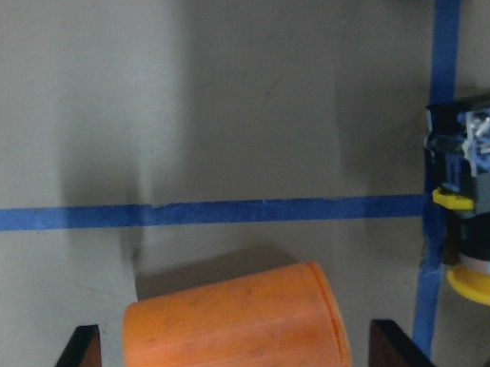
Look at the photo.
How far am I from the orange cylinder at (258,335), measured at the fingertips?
10 mm.
